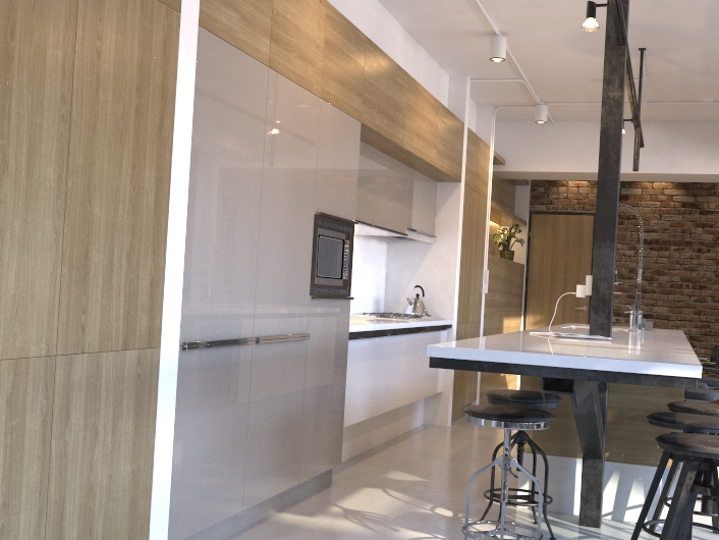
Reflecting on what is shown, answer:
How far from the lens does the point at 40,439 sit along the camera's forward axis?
2563 mm

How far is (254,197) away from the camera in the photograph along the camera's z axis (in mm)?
3774

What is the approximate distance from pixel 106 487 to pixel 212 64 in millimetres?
1564

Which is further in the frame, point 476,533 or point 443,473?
point 443,473

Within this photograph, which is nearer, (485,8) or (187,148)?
(187,148)

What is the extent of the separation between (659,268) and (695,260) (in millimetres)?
398

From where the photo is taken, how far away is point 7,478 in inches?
96.3

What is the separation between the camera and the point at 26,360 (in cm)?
250

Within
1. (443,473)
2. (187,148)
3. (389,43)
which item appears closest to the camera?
(187,148)

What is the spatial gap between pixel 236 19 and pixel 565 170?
19.6ft

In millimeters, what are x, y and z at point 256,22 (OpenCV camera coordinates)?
(-422, -1010, 3717)

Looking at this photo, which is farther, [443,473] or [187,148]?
[443,473]

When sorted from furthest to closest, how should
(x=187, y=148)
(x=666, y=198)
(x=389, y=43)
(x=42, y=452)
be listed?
(x=666, y=198), (x=389, y=43), (x=187, y=148), (x=42, y=452)

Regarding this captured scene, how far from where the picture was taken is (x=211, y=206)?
3.43 meters

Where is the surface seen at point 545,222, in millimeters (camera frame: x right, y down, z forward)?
(2222, -566, 10742)

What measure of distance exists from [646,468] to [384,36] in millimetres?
3090

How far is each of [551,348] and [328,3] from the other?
2264mm

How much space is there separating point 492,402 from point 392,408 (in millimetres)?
1960

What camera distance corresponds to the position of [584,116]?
870 centimetres

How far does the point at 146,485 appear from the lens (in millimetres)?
3094

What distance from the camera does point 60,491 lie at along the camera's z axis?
2.66 meters

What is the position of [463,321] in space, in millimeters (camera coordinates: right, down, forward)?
(893, 440, 7694)

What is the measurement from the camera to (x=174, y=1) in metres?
3.12
